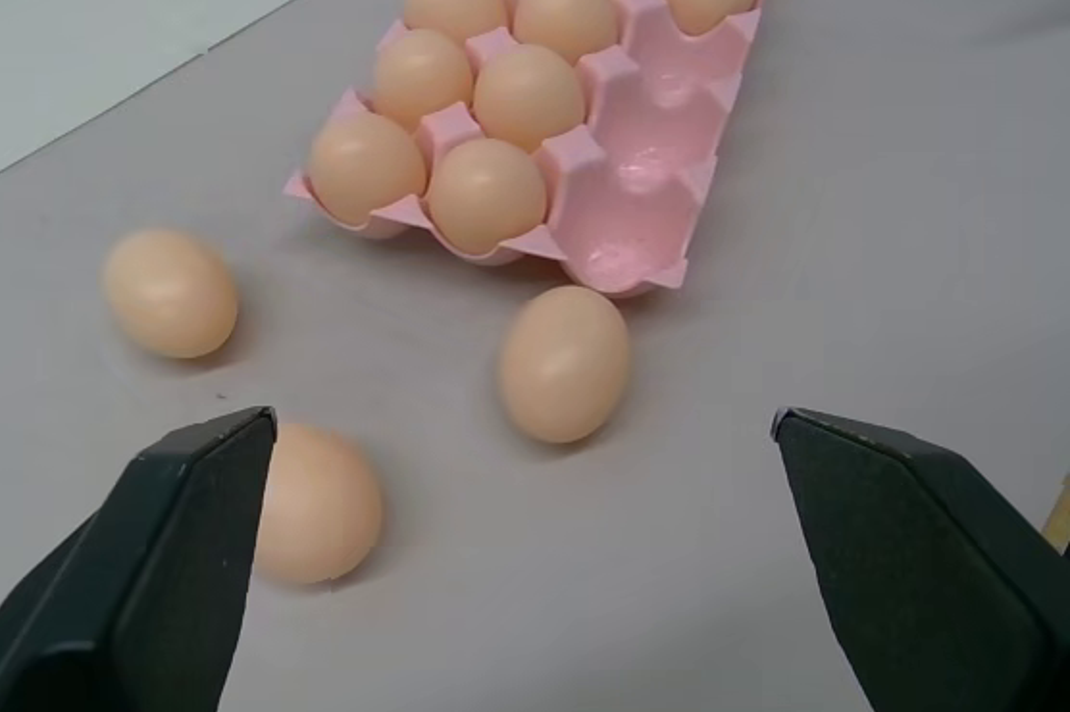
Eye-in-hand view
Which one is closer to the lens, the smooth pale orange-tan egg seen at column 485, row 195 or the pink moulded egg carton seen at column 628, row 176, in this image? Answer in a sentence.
The smooth pale orange-tan egg is closest.
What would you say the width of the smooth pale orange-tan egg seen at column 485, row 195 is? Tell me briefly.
Approximately 4 cm.
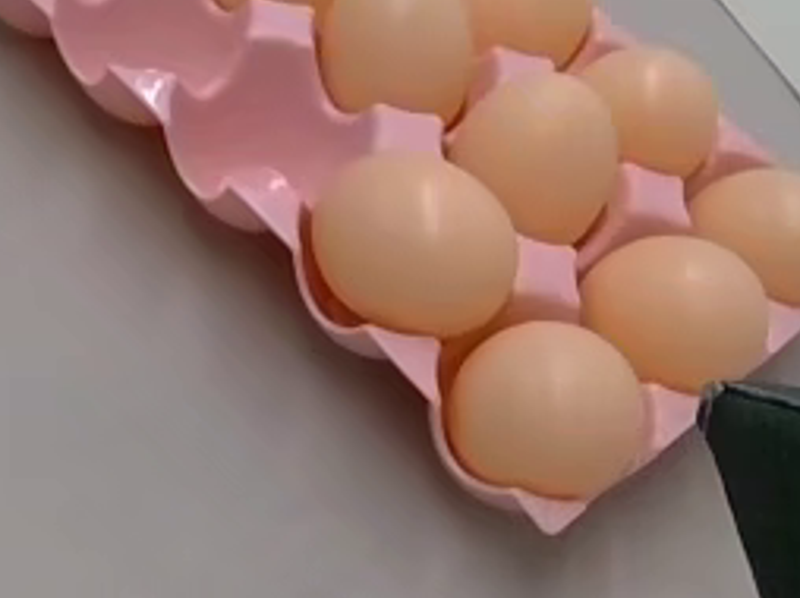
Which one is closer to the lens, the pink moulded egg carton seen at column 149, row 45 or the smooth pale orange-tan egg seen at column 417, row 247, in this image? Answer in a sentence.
The smooth pale orange-tan egg is closest.
